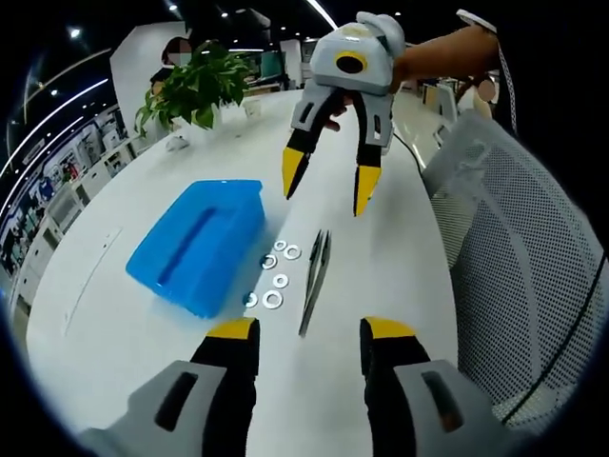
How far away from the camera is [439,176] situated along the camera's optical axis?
0.29 m

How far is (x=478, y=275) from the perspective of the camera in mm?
189

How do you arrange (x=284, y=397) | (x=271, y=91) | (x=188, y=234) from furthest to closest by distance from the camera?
(x=271, y=91) → (x=188, y=234) → (x=284, y=397)

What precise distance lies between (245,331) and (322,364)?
0.283ft

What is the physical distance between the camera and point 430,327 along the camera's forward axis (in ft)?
0.48

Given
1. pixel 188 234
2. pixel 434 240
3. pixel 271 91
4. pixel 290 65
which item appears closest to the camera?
pixel 434 240

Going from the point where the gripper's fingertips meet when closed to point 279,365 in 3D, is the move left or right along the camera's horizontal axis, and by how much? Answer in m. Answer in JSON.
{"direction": "left", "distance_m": 0.028}

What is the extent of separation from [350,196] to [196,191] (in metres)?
0.23

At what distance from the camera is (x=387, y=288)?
0.595 ft

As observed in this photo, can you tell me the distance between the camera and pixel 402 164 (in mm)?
352

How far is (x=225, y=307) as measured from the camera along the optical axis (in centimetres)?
17.9

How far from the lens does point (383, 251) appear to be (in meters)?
0.21

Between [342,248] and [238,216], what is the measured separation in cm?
11.7

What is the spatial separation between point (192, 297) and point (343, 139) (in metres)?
0.45

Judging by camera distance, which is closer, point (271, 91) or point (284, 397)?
point (284, 397)

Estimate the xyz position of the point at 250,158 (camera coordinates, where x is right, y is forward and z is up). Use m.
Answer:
(-0.128, 0.414, 0.156)

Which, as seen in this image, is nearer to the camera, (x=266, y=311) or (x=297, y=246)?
(x=266, y=311)

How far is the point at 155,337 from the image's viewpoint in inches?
5.87

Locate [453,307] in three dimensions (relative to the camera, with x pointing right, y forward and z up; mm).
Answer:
(147, 153, -79)

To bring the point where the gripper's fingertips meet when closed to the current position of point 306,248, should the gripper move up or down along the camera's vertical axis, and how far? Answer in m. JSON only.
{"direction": "up", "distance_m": 0.037}

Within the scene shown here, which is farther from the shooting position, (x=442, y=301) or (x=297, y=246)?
(x=297, y=246)

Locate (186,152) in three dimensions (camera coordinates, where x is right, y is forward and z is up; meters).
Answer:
(-0.401, 0.536, 0.249)

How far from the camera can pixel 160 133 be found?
1.90m

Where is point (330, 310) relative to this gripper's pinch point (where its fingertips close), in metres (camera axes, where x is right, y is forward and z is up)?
(0.017, 0.057, -0.016)

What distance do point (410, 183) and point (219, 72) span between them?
55.9 centimetres

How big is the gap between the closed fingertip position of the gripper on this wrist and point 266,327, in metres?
0.07

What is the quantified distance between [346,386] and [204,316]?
141 mm
